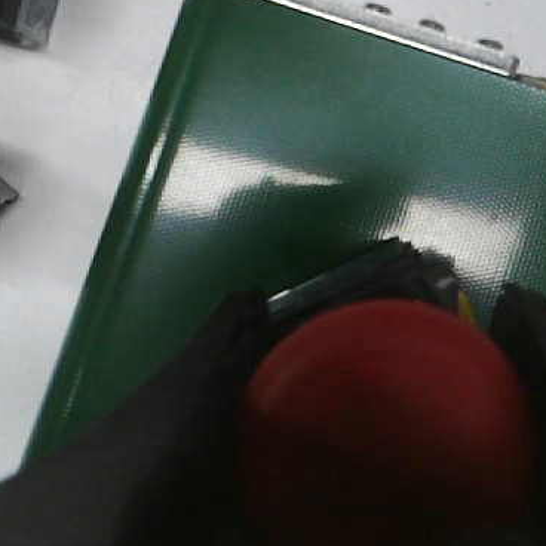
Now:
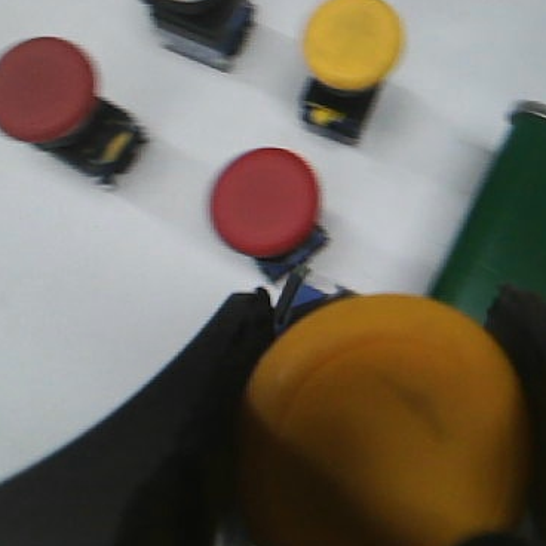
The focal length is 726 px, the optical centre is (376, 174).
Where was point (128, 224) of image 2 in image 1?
out of view
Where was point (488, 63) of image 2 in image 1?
out of view
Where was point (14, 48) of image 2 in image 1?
out of view
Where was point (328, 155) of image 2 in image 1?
[1, 68]
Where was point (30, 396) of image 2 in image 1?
out of view
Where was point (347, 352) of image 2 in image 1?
moved
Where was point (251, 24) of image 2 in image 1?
out of view
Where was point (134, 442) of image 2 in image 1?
on the gripper
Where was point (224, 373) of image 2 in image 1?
on the gripper
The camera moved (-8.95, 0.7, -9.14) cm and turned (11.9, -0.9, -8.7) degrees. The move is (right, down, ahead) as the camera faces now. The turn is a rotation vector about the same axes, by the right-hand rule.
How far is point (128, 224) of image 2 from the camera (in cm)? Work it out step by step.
Same point in image 1: out of view, so can't triangulate
Estimated depth ~ 31.5 cm
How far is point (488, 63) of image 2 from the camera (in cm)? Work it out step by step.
Same point in image 1: out of view, so can't triangulate
Estimated depth ~ 34.3 cm
